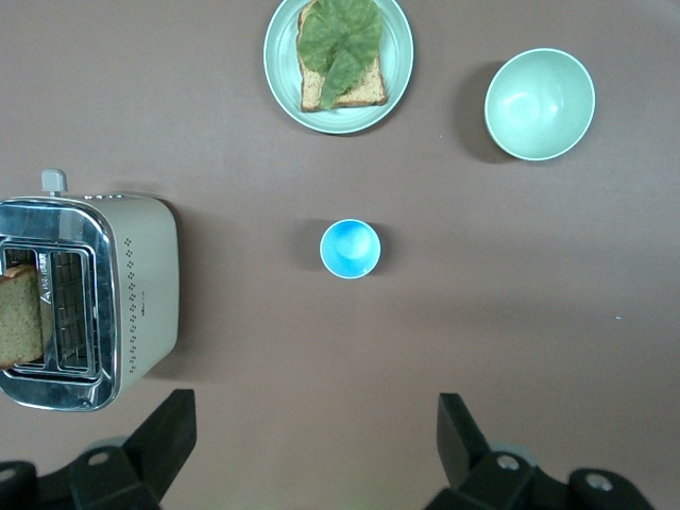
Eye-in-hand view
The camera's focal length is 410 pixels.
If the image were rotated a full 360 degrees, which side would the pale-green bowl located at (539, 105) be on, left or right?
right
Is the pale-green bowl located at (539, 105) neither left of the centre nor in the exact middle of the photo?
yes
